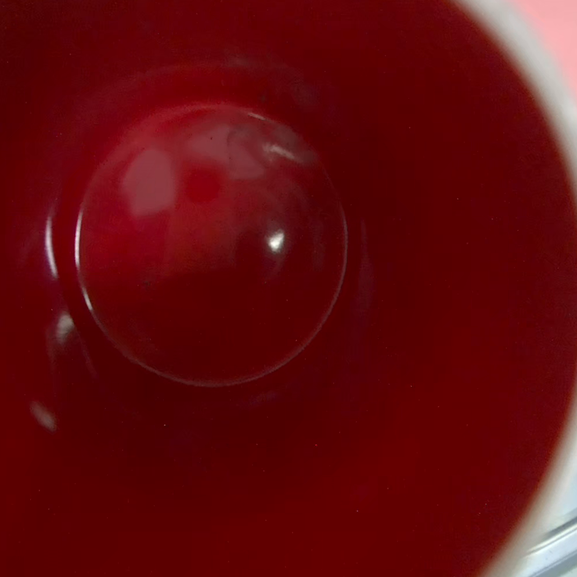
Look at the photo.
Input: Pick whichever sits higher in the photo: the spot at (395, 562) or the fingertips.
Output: In the photo, the fingertips appear higher than the spot at (395, 562).
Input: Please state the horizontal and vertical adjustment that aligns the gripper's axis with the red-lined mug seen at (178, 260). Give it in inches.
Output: The in-plane displacement from the gripper axis to the red-lined mug seen at (178, 260) amounts to 1.0 inches to the left and 1.5 inches up.
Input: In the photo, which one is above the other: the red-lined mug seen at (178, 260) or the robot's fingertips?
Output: In the photo, the red-lined mug seen at (178, 260) is above the robot's fingertips.
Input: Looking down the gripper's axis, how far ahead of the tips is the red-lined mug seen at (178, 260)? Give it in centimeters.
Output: The forward distance from the fingertips along the gripper's axis to the red-lined mug seen at (178, 260) is 3.5 centimeters.
